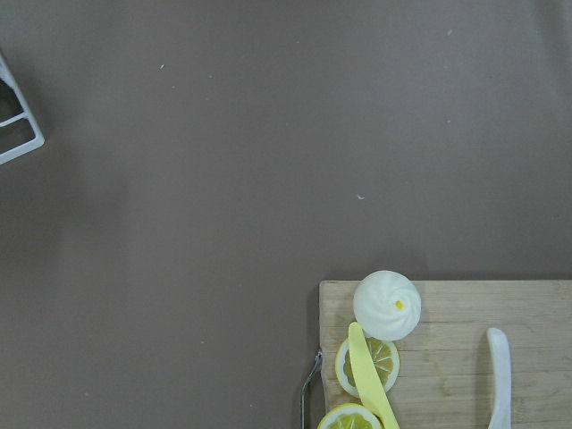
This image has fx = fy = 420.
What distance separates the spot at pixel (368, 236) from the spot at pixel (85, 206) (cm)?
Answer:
26.3 centimeters
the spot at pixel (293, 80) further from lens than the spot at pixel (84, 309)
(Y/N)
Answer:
Y
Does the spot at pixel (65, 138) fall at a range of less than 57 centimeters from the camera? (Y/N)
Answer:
Y
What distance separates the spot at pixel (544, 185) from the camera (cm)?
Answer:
44.6 centimeters
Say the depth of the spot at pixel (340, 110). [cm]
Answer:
42.4 centimeters
